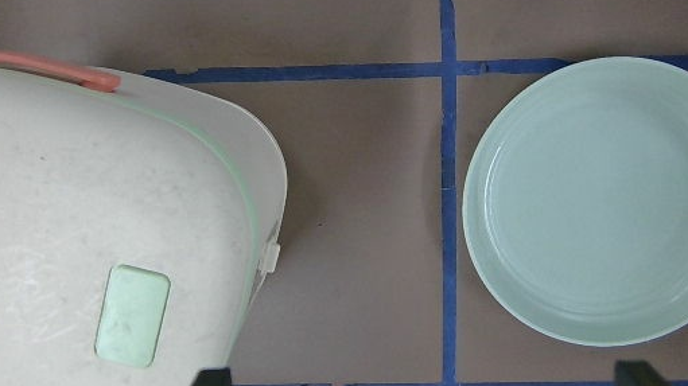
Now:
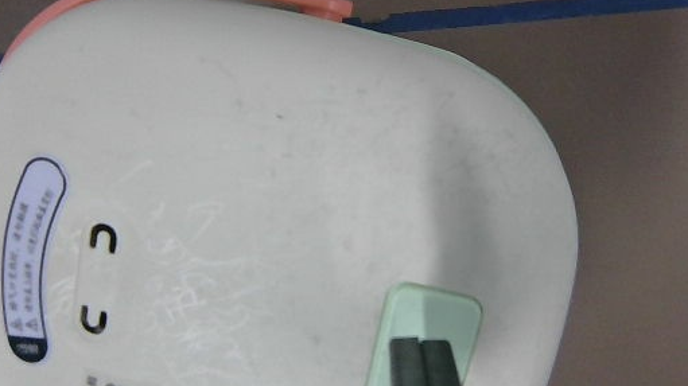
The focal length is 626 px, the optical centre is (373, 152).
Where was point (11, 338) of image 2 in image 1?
out of view
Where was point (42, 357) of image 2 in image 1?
out of view
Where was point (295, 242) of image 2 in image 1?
[51, 237]
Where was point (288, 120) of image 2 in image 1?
[48, 160]
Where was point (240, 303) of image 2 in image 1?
[15, 276]
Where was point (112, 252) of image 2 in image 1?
out of view
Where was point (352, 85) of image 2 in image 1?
[89, 140]
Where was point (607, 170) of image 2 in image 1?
[360, 194]
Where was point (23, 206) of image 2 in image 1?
out of view
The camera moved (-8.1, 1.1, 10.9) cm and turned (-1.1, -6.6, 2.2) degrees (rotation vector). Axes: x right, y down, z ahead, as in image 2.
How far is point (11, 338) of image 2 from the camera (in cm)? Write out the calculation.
Same point in image 1: out of view, so can't triangulate
Depth: about 18.5 cm
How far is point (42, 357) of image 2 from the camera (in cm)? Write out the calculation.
Same point in image 1: out of view, so can't triangulate
Depth: about 18.4 cm
